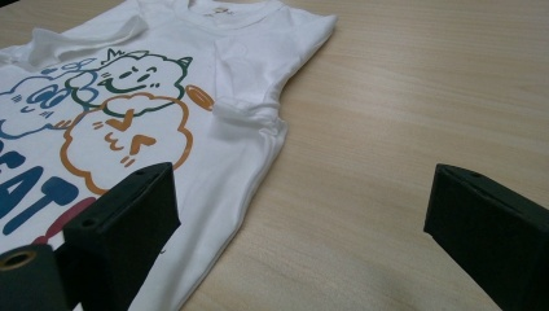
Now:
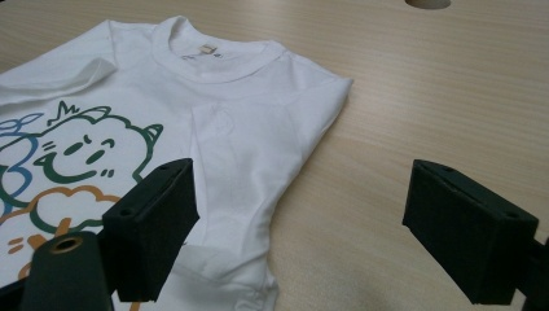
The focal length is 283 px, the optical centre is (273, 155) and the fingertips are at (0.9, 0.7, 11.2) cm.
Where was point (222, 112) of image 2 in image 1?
[237, 42]
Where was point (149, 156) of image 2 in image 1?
[185, 74]
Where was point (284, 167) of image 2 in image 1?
[287, 65]
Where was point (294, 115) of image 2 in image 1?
[293, 37]
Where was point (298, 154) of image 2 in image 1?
[297, 57]
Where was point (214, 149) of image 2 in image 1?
[234, 62]
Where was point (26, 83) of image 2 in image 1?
[80, 38]
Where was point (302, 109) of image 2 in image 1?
[299, 34]
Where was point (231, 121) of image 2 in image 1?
[245, 47]
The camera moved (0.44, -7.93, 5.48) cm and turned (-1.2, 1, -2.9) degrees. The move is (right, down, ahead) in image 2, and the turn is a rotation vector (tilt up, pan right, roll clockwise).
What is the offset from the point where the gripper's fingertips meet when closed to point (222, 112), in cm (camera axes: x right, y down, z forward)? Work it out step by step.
Match in image 1: (237, 42)
Lens distortion: small
Corrected for the turn = (237, 42) rotated by (1.2, -1, 2.9) degrees = (238, 33)
Disparity in y = 33 - 112 = -79 px
Pixels from centre = 33 - 155 = -122 px
Depth = (focal length × move down - pixels from centre × move ahead) / disparity = (283 × (-7.93) - (-122) × 5.48) / (-79) = (-2244.19 - (-668.56)) / (-79) = -1575.63 / (-79) = 19.9 cm
Right of the camera = (x - centre x) × depth / focal length = (222 - 273) × 19.9 / 283 = -3.6 cm
Down from the camera = (y - centre y) × depth / focal length = (112 - 155) × 19.9 / 283 = -3.0 cm
Offset = (right, down, depth) - fingertips = (-3.6, -3.0, 19.9) - (0.9, 0.7, 11.2) = (-4.5, -3.7, 8.7) cm
Between the fingers? no
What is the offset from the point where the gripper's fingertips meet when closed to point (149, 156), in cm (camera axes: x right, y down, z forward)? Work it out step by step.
Match in image 1: (185, 74)
Lens distortion: small
Corrected for the turn = (185, 74) rotated by (1.2, -1, 2.9) degrees = (183, 63)
Disparity in y = 63 - 156 = -93 px
Pixels from centre = 63 - 155 = -92 px
Depth = (focal length × move down - pixels from centre × move ahead) / disparity = (283 × (-7.93) - (-92) × 5.48) / (-93) = (-2244.19 - (-504.16)) / (-93) = -1740.03 / (-93) = 18.7 cm
Right of the camera = (x - centre x) × depth / focal length = (149 - 273) × 18.7 / 283 = -8.2 cm
Down from the camera = (y - centre y) × depth / focal length = (156 - 155) × 18.7 / 283 = 0.1 cm
Offset = (right, down, depth) - fingertips = (-8.2, 0.1, 18.7) - (0.9, 0.7, 11.2) = (-9.1, -0.6, 7.5) cm
Between the fingers? no
